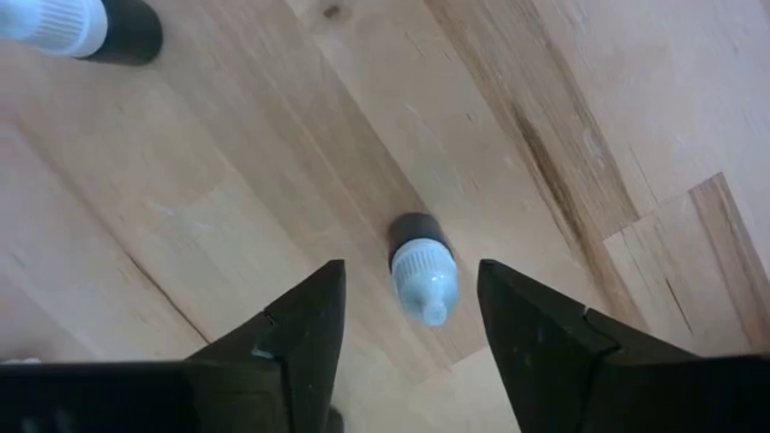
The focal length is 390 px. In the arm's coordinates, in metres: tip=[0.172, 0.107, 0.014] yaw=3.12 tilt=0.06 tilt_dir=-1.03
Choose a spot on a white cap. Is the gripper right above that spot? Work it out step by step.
White cap: at (60, 25)
Where the gripper would land: (420, 281)
Offset right in the picture ≈ -0.078 m
Offset up in the picture ≈ 0.064 m
Picture right, in the arm's axes = (cos(yaw), sin(yaw)) = (cos(3.12), sin(3.12)) = (-1.000, 0.022)
Picture up, in the arm's axes = (-sin(yaw), cos(yaw)) = (-0.022, -1.000)
Move = offset right · picture right + offset up · picture up = -0.078 · (-1.000, 0.022) + 0.064 · (-0.022, -1.000) = (0.077, -0.066) m
New position = tip + move = (0.172, 0.107) + (0.077, -0.066) = (0.249, 0.041) m
Length of the move = √(0.077² + (-0.066)²) = 0.101 m
Lined up (within 0.02 m)? 0.101 ≥ 0.02, so no
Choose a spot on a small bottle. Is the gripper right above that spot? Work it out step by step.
Small bottle: at (424, 266)
Where the gripper would land: (420, 281)
Offset right in the picture ≈ 0.000 m
Offset up in the picture ≈ 0.011 m
Picture right, in the arm's axes = (cos(yaw), sin(yaw)) = (cos(3.12), sin(3.12)) = (-1.000, 0.022)
Picture up, in the arm's axes = (-sin(yaw), cos(yaw)) = (-0.022, -1.000)
Move = offset right · picture right + offset up · picture up = 0.000 · (-1.000, 0.022) + 0.011 · (-0.022, -1.000) = (0.000, -0.011) m
New position = tip + move = (0.172, 0.107) + (0.000, -0.011) = (0.172, 0.096) m
Length of the move = √(0.000² + (-0.011)²) = 0.011 m
Lined up (within 0.02 m)? 0.011 < 0.02, so yes
